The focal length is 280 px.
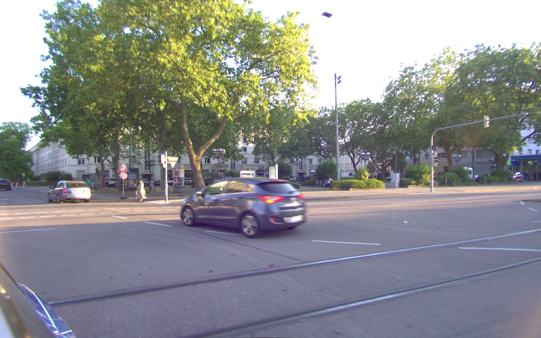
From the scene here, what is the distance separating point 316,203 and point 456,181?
35530 millimetres

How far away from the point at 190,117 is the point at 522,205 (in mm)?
30247

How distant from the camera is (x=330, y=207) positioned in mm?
6729

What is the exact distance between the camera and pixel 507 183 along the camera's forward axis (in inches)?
1513

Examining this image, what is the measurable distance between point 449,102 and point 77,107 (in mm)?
47766

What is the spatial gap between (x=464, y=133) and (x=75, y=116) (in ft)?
150

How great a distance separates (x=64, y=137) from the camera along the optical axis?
35.0 m

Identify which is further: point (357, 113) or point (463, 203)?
point (357, 113)

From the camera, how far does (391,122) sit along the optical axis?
57746 millimetres

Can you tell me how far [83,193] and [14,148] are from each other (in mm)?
76583

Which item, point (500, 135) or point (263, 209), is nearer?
point (263, 209)

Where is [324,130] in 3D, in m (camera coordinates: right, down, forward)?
(12.13, -7.53, 58.73)

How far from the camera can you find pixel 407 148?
173 ft

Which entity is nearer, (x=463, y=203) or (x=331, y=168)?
(x=463, y=203)

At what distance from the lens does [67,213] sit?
13.1m

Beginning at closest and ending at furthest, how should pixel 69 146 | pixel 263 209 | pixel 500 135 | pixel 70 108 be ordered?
1. pixel 263 209
2. pixel 70 108
3. pixel 500 135
4. pixel 69 146

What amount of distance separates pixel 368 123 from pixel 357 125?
10.9ft

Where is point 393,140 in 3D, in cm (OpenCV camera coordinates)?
(2650, -550, 5863)

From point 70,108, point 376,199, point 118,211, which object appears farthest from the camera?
point 70,108

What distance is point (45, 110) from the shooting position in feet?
86.4

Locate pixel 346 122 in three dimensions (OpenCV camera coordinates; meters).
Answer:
(17.65, -9.65, 61.81)

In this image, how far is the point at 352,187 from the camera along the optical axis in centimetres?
2701

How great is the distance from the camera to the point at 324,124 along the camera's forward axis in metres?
59.4
